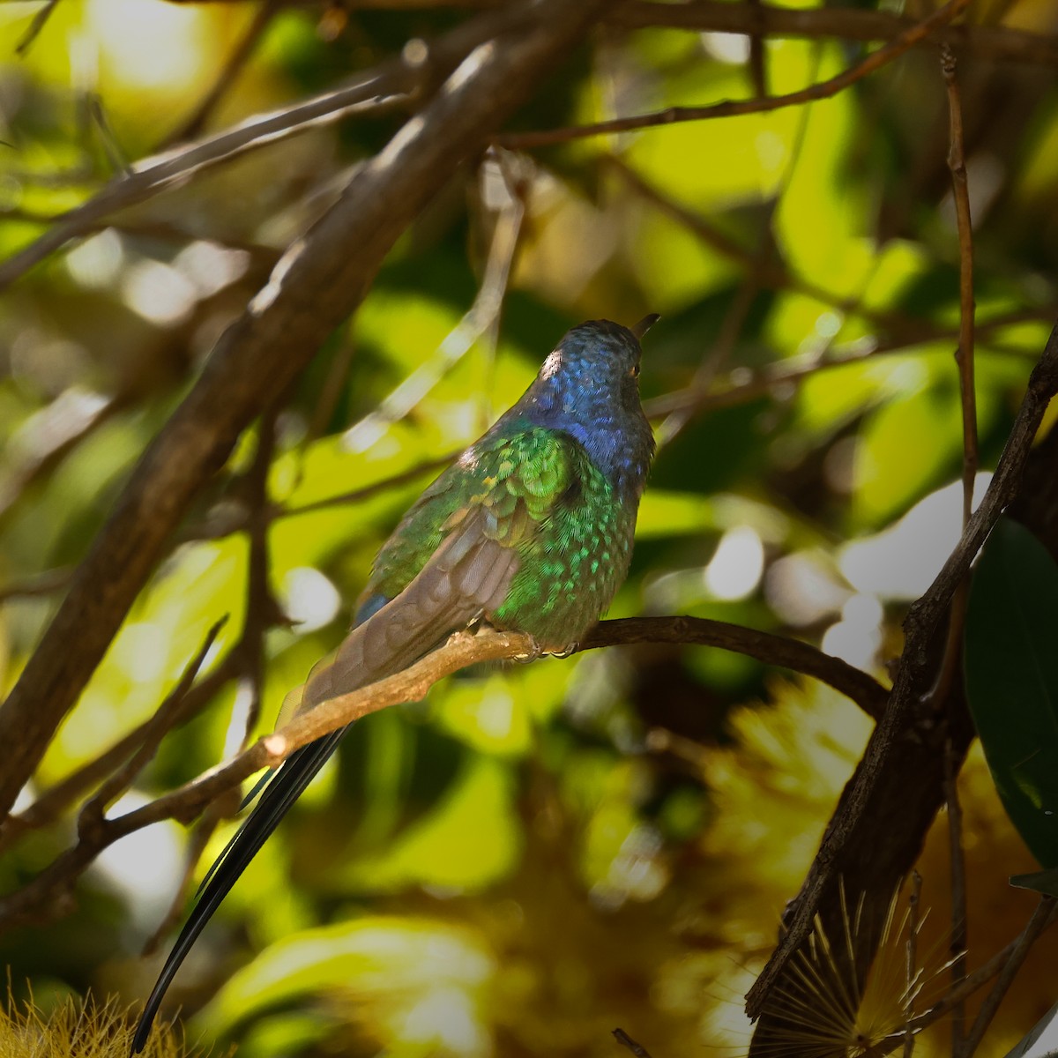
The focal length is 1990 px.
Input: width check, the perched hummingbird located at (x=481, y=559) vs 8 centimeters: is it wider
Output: nope
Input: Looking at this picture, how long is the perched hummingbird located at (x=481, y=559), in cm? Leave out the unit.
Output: 14.5
